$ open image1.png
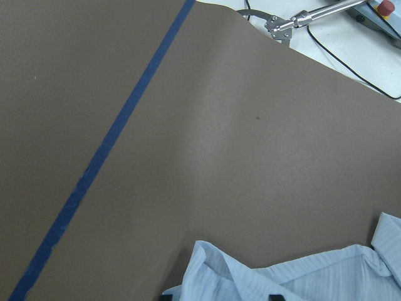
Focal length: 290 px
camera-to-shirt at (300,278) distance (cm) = 24.9
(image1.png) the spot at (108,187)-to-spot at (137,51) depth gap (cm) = 5.8
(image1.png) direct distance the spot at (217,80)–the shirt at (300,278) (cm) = 20.6
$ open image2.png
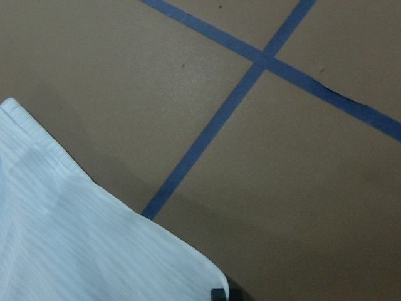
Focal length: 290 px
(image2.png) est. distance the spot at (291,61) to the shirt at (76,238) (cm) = 19.9
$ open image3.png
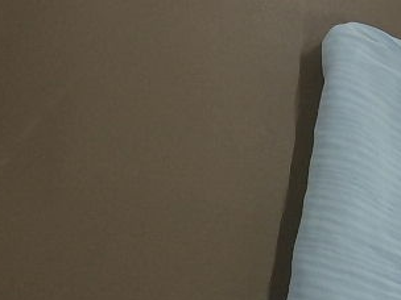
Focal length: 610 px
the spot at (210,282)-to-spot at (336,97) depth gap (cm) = 5.2
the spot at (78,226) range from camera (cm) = 28.5
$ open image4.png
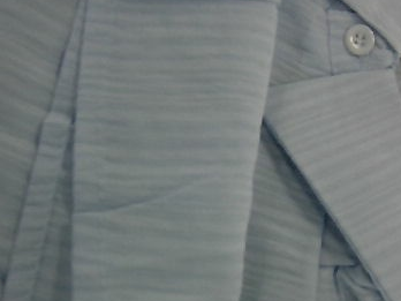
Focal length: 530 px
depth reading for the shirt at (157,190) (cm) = 16.5
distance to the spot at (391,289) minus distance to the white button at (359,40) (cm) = -3.1
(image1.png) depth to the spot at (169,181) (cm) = 25.2
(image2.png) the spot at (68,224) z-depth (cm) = 21.9
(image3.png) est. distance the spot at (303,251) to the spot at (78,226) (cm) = 11.3
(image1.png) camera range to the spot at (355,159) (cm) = 31.7
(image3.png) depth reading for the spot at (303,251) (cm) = 31.8
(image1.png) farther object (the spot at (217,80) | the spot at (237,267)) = spot at (217,80)
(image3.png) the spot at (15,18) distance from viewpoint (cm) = 29.6
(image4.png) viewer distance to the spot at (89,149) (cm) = 16.2
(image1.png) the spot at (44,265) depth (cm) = 20.5
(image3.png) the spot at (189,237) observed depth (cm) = 30.3
